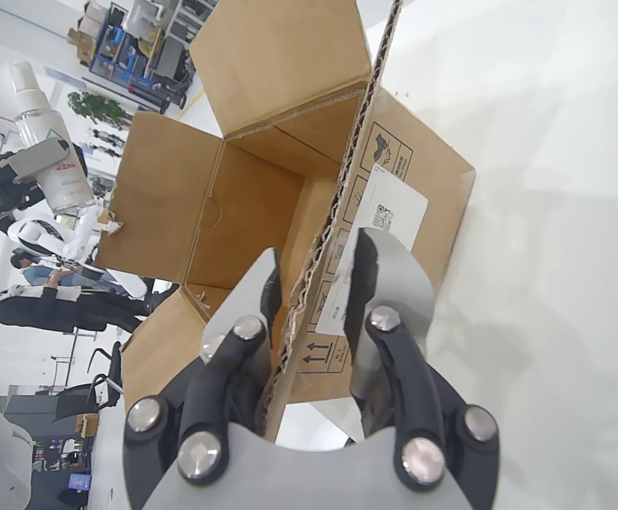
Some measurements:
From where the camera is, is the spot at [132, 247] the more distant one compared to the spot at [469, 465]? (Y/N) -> Y
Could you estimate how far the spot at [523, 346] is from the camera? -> 22.7 centimetres.
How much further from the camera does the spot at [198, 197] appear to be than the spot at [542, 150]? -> Around 16.1 centimetres, I think.
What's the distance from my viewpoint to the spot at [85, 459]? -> I'd say 400.8 centimetres.
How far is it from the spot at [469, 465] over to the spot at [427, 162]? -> That's roughly 21.1 centimetres.
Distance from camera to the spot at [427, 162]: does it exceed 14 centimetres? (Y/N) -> Y
